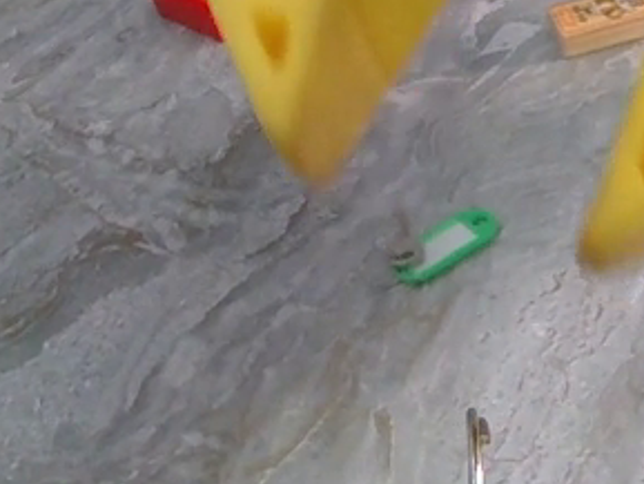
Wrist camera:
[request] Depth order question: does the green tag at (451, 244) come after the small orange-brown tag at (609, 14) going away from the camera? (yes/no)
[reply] No.
